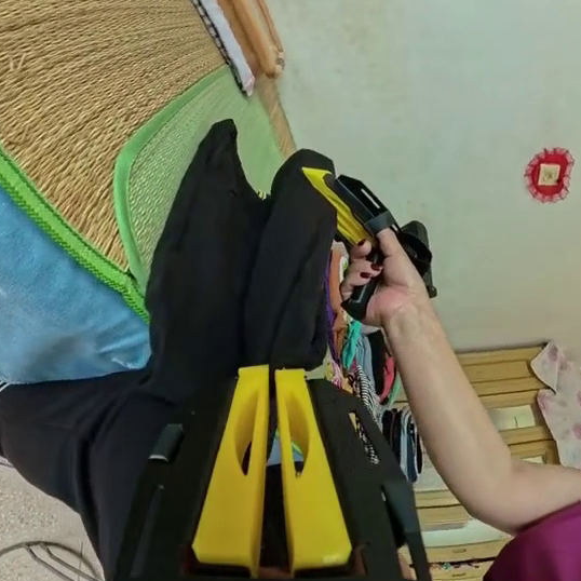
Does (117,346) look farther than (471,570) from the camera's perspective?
No

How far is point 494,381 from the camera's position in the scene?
9.338ft

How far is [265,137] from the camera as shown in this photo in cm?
113.6

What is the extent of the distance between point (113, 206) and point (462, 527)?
345.0cm

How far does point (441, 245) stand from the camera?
2206 millimetres

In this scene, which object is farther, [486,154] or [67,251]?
[486,154]

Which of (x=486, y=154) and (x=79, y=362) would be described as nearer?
(x=79, y=362)

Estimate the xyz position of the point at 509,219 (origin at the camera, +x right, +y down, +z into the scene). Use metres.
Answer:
(1.567, -0.618, 1.927)

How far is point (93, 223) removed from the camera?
0.903 ft

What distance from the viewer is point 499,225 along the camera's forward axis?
77.98 inches

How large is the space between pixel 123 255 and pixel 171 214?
0.13 m

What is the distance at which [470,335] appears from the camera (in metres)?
2.98

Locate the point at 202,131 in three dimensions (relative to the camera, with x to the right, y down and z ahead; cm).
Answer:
(-17.4, -34.4, 60.1)

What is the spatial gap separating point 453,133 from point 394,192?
0.54 m

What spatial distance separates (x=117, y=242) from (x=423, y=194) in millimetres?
2022

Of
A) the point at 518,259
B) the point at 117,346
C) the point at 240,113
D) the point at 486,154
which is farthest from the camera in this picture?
the point at 518,259

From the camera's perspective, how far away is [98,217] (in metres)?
0.29

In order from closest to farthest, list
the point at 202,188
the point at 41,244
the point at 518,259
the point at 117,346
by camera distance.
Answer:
1. the point at 41,244
2. the point at 117,346
3. the point at 202,188
4. the point at 518,259

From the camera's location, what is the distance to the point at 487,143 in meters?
1.57

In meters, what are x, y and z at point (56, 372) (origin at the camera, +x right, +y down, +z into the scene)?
(-0.408, 0.114, 0.421)

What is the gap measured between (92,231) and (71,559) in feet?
4.30

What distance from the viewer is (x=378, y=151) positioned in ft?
5.73

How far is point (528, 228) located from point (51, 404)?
110.00 inches
